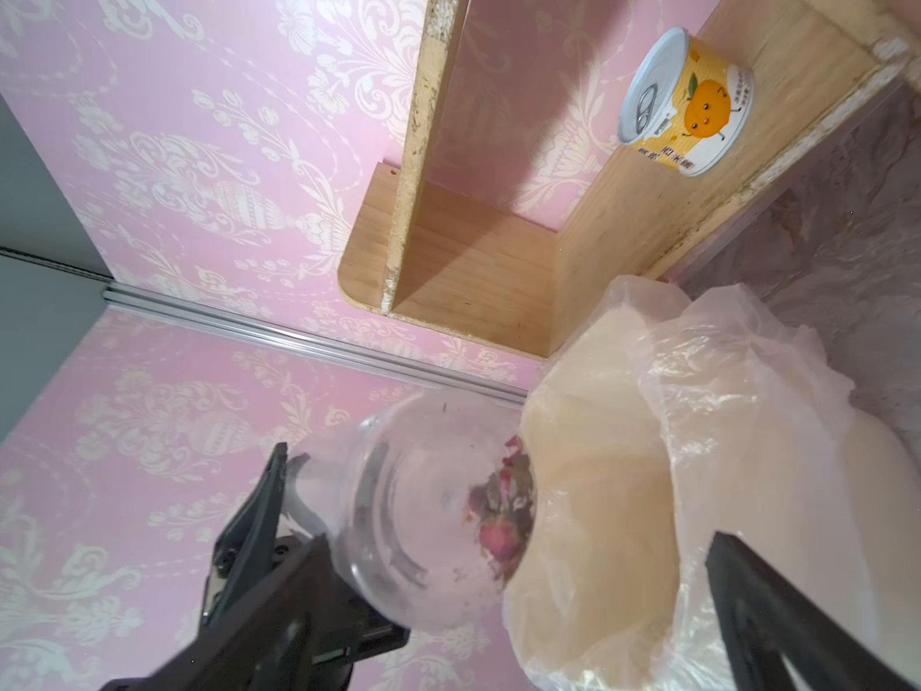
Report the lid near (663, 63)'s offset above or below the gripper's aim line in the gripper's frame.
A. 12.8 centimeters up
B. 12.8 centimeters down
A.
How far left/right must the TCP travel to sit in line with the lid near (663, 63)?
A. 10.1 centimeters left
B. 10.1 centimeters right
B.
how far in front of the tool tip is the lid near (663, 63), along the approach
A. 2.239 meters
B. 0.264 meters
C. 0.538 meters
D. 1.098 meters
B.
